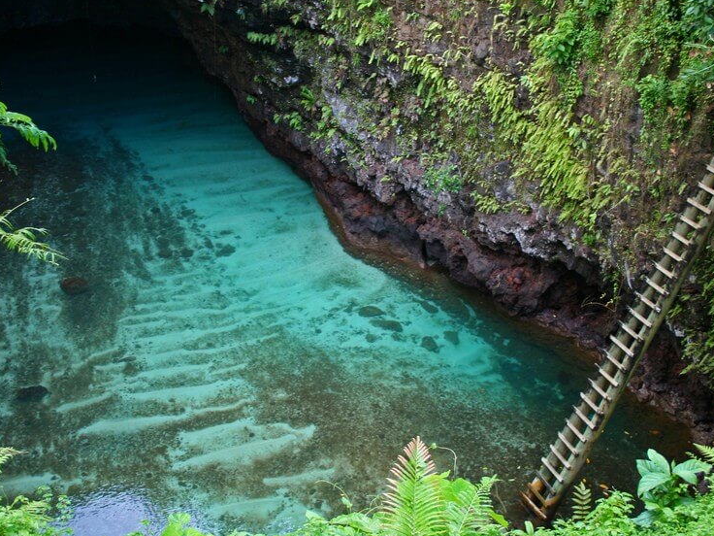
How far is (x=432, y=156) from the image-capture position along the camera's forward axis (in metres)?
8.98

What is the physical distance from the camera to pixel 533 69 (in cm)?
760

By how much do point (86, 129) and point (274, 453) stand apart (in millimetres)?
7207

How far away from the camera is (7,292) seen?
8.73 m

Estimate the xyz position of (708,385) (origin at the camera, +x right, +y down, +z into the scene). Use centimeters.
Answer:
(332, 111, 698)

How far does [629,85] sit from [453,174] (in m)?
2.49

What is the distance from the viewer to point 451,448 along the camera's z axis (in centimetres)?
726

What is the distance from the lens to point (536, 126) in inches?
306

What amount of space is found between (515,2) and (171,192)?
18.2ft

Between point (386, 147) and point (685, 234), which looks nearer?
point (685, 234)

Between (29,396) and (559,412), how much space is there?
5.44m

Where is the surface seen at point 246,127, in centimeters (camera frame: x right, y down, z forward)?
(-184, -234, 1217)

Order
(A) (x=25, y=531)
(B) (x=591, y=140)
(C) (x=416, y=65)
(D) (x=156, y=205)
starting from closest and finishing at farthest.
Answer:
(A) (x=25, y=531) → (B) (x=591, y=140) → (C) (x=416, y=65) → (D) (x=156, y=205)

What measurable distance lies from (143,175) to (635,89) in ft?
23.4

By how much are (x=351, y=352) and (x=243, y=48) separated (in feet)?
18.1

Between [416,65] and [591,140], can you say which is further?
[416,65]

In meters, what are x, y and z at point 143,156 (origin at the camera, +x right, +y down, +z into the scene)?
(-3.31, -1.72, 11.30)

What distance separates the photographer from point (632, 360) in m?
6.40

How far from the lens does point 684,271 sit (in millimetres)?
6245

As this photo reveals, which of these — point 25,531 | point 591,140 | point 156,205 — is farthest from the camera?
point 156,205

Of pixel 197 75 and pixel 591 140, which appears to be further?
pixel 197 75

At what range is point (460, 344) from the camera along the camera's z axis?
27.8 feet

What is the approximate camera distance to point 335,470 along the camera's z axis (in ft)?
22.9
